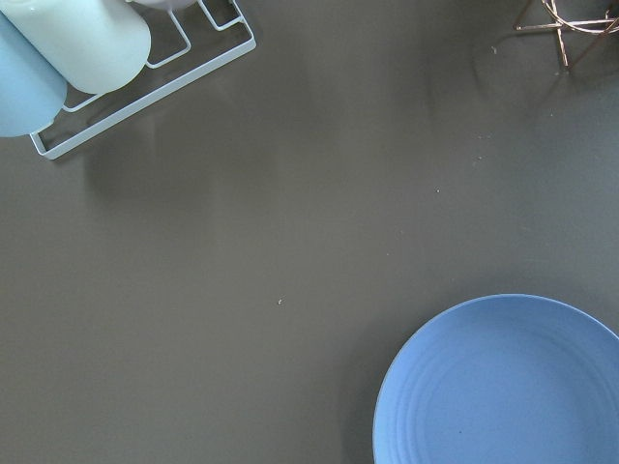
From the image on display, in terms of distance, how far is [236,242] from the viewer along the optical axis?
0.405 m

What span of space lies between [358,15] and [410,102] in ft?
0.333

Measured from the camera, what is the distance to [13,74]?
303 millimetres

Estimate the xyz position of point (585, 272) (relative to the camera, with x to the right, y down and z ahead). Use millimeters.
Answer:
(238, 32, 387)

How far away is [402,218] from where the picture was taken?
1.317ft

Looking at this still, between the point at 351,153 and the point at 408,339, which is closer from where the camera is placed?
the point at 408,339

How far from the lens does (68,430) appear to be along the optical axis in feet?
1.267

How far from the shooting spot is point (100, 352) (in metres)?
0.395

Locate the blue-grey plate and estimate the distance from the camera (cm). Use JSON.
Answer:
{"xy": [503, 388], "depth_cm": 37.3}

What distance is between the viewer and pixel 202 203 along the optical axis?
0.412m

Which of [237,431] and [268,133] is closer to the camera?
[237,431]

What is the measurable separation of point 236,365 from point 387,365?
12.9cm

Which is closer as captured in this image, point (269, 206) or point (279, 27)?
point (269, 206)

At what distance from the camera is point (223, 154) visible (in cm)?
41.9

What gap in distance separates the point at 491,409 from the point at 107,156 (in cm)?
40.8

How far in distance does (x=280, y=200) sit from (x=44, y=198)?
222 millimetres

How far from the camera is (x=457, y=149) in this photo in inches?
16.07

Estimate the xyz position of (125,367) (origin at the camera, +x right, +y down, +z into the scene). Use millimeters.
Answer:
(-161, 116, 392)
